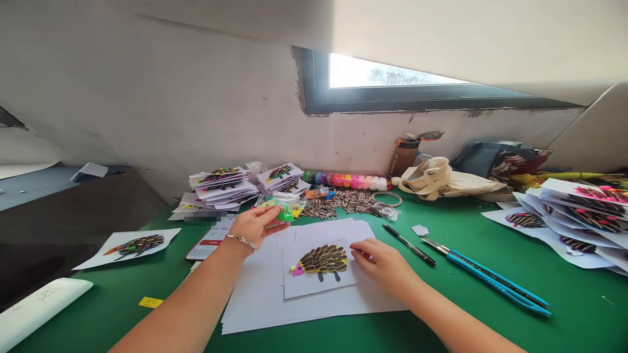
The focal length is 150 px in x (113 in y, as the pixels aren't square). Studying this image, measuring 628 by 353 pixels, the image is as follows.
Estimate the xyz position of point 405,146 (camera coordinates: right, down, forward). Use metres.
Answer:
(0.326, -0.142, 0.533)

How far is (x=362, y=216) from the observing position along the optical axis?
0.44 m

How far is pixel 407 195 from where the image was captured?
1.708 feet

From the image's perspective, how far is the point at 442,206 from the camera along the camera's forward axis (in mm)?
475

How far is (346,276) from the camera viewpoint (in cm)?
28.2

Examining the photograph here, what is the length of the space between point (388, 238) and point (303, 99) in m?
0.56

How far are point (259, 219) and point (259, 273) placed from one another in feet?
0.49

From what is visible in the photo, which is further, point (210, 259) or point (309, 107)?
point (309, 107)

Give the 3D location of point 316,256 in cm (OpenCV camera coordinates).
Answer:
(0.8, 21.9, 31.4)

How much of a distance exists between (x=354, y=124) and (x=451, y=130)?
13.32 inches

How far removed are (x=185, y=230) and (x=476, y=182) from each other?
1.00 meters

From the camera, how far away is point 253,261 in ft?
1.05

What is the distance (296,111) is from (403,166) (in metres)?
0.45

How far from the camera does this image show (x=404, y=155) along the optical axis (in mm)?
539

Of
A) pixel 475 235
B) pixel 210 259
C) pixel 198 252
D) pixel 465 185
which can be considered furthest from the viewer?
pixel 465 185

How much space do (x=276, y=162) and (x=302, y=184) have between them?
0.17 metres

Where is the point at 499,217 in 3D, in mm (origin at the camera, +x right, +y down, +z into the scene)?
(513, 150, 417)

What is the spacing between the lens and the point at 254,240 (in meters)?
0.26

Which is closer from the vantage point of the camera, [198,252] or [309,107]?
[198,252]

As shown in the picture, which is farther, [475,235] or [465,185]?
[465,185]

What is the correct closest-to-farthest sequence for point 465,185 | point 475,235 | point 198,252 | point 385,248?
point 385,248 → point 198,252 → point 475,235 → point 465,185

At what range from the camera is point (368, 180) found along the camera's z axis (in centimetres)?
54.0

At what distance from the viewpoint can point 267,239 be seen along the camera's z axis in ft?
1.22
